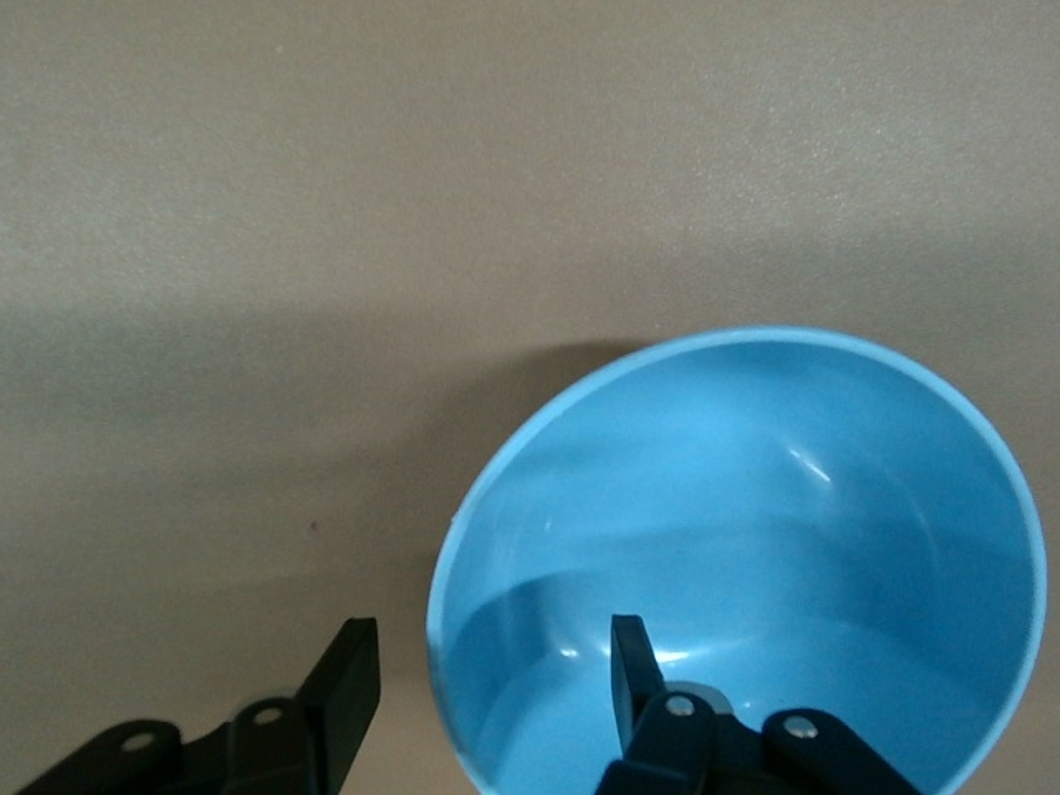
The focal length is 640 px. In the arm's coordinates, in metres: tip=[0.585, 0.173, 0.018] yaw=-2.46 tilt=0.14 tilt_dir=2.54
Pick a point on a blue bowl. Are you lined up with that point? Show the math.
Blue bowl: pixel (746, 549)
Going straight down, the gripper lands at: (494, 647)
Error right in the image ~ 0.072 m
Error up in the image ~ 0.015 m
Image right, in the arm's axes = (cos(yaw), sin(yaw)) = (cos(-2.46), sin(-2.46)) = (-0.777, -0.630)
Image up, in the arm's axes = (-sin(yaw), cos(yaw)) = (0.630, -0.777)
Move = error right * image right + error up * image up = 0.072 * (-0.777, -0.630) + 0.015 * (0.630, -0.777) = (-0.046, -0.057) m
Target = tip + move = (0.585, 0.173) + (-0.046, -0.057) = (0.539, 0.116) m
Length of the move = sqrt((-0.046)**2 + (-0.057)**2) = 0.073 m
Lined up (within 0.02 m)? 0.073 >= 0.02, so no
